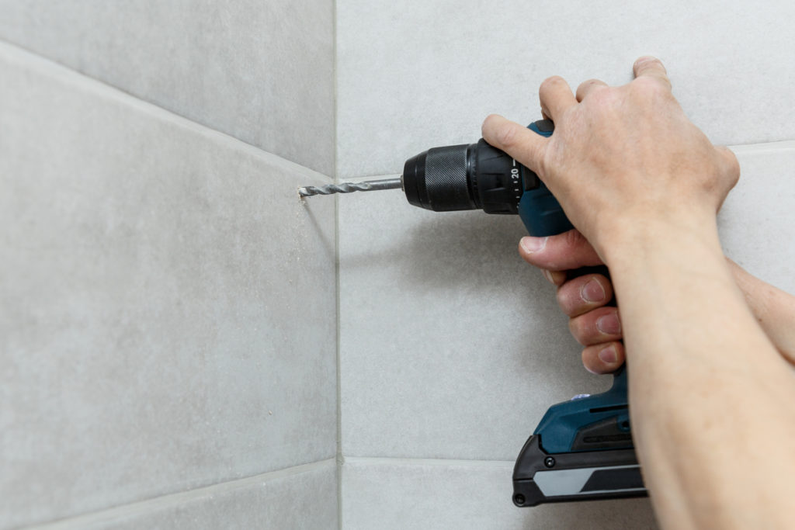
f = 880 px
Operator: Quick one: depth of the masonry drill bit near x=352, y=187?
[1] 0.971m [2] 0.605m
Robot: 2
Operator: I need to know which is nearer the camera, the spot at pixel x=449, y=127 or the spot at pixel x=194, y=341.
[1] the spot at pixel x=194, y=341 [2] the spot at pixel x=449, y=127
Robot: 1
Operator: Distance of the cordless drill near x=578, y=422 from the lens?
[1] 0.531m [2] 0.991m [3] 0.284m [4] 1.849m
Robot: 1
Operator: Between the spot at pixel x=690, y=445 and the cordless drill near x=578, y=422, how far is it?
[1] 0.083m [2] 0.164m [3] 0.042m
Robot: 2
